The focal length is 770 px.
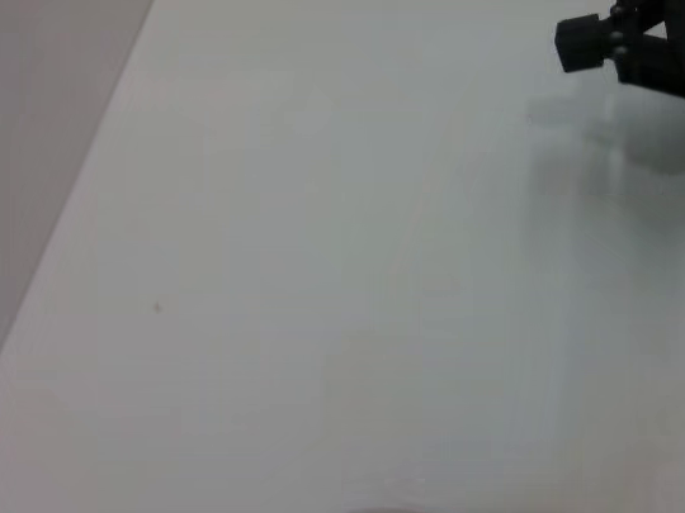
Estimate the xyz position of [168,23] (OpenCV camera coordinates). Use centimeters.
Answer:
(-13.2, -17.7, 58.9)

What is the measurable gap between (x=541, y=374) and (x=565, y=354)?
14 mm

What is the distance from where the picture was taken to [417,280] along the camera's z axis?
39.6 cm

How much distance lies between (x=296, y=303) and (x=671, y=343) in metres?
0.186

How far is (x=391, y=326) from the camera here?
389 mm

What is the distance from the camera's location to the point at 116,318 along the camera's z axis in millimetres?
462

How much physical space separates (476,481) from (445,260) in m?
0.113

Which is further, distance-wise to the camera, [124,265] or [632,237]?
[124,265]

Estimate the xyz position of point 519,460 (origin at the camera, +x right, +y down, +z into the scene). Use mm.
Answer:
(76, 88, 333)

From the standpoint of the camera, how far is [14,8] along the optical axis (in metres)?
0.479

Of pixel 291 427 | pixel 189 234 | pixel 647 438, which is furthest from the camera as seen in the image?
pixel 189 234

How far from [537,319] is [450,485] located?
0.283 feet

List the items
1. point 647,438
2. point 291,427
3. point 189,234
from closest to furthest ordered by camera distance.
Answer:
point 647,438 < point 291,427 < point 189,234

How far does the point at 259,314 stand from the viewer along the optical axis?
423 mm

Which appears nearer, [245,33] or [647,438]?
[647,438]

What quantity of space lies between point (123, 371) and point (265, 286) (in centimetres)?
9.6

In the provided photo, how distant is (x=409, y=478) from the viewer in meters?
0.347

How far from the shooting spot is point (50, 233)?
514 millimetres

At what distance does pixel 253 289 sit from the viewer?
1.424 feet

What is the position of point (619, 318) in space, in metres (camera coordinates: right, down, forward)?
(0.123, 0.028, 0.348)

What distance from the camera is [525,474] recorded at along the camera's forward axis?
33.0cm

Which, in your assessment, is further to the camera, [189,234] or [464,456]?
[189,234]

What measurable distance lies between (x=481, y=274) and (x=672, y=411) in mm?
107
